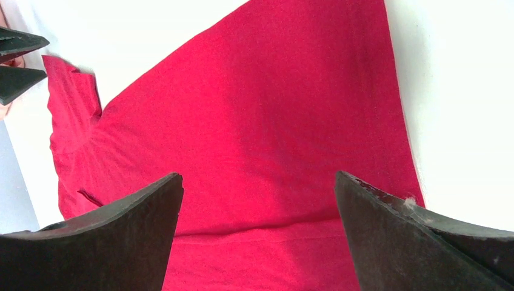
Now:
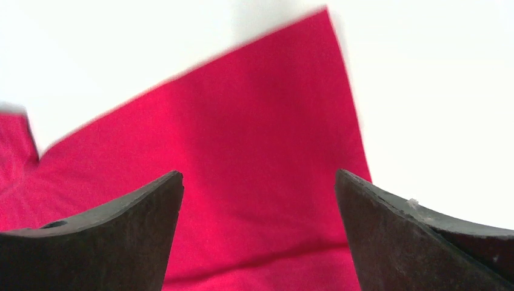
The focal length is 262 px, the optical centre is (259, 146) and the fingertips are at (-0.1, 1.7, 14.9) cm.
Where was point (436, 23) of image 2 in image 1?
out of view
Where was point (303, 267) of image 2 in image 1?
[323, 235]
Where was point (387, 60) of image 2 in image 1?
out of view
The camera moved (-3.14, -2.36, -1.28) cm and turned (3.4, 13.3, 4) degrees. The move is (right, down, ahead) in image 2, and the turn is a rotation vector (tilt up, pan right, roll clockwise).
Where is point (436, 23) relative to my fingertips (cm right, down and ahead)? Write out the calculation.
In image 1: out of view, so can't triangulate
Depth ≈ 17.4 cm
Right of the camera ≈ 12.0 cm
Down from the camera ≈ -8.3 cm
Offset = (right, down, depth) - fingertips = (12.0, -8.3, 17.4) - (-0.1, 1.7, 14.9) = (12.1, -10.0, 2.5) cm
Between the fingers? no
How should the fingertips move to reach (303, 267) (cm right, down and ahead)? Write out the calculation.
In image 1: (323, 235)
Lens distortion: small
With the camera's turn undone = (323, 235) rotated by (-3.4, -13.3, -4) degrees = (268, 247)
Shift in x = 268 - 303 = -35 px
Pixels from centre = 268 - 259 = 9 px
Depth = (focal length * move right - pixels from centre * move ahead) / shift = (262 * (-3.14) - 9 * (-1.28)) / (-35) = (-822.68 - (-11.52)) / (-35) = -811.16 / (-35) = 23.2 cm
Right of the camera = (x - centre x) * depth / focal length = (303 - 259) * 23.2 / 262 = 3.9 cm
Down from the camera = (y - centre y) * depth / focal length = (267 - 146) * 23.2 / 262 = 10.7 cm
Offset = (right, down, depth) - fingertips = (3.9, 10.7, 23.2) - (-0.1, 1.7, 14.9) = (4.0, 9.0, 8.3) cm
Between the fingers? no
